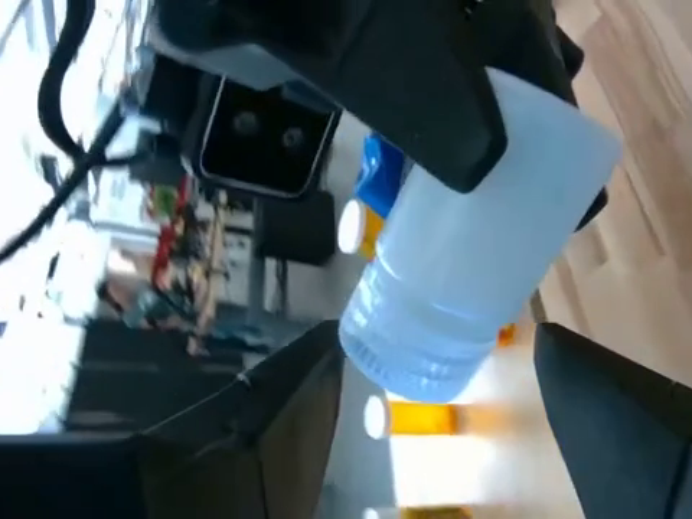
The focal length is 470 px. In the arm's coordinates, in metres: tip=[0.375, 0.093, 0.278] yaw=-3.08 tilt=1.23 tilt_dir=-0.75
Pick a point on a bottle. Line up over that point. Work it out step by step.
Bottle: at (450, 258)
Where the gripper would land: (449, 344)
Error right in the image ≈ 0.015 m
Error up in the image ≈ 0.015 m
Image right, in the arm's axes = (cos(yaw), sin(yaw)) = (cos(-3.08), sin(-3.08)) = (-0.998, -0.062)
Image up, in the arm's axes = (-sin(yaw), cos(yaw)) = (0.062, -0.998)
Move = error right × image right + error up × image up = 0.015 × (-0.998, -0.062) + 0.015 × (0.062, -0.998) = (-0.014, -0.016) m
Target = tip + move = (0.375, 0.093) + (-0.014, -0.016) = (0.361, 0.077) m
Distance to move = √((-0.014)² + (-0.016)²) = 0.021 m
Lined up to begin with (within 0.02 m)? 0.021 ≥ 0.02, so no
